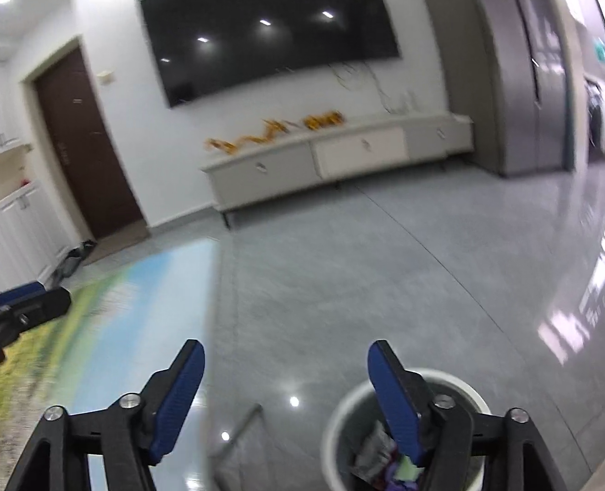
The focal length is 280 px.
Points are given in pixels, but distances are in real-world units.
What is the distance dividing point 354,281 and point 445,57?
1.857m

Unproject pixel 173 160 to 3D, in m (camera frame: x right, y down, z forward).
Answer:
(-0.850, -0.585, 1.700)

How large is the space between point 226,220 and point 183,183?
46.3 cm

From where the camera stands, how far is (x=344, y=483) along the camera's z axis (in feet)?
0.884

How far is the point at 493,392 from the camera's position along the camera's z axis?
1.685 ft

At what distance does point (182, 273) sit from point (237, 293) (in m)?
0.719

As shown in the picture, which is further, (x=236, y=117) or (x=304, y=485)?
(x=236, y=117)

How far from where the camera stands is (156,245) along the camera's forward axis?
1.789m

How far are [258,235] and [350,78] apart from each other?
1.223 metres

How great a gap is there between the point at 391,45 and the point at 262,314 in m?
1.856

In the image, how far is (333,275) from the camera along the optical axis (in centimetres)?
106.4

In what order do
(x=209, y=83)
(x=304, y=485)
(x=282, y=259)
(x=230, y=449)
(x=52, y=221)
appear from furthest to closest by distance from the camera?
1. (x=52, y=221)
2. (x=209, y=83)
3. (x=282, y=259)
4. (x=230, y=449)
5. (x=304, y=485)

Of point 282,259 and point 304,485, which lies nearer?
point 304,485

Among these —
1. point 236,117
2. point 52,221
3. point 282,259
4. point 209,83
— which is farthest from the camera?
point 52,221

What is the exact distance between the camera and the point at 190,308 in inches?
12.70

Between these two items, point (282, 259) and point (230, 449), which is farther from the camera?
point (282, 259)

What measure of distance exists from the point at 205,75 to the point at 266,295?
1.360m

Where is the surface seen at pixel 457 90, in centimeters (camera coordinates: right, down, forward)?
(113.8, -115.0, 161.0)

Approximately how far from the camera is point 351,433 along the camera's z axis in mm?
372

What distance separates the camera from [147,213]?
1839 millimetres

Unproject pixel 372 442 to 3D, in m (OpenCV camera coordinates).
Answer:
(0.133, 0.350, 0.409)

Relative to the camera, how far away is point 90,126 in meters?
1.895

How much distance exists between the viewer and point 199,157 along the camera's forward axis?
172.5 cm
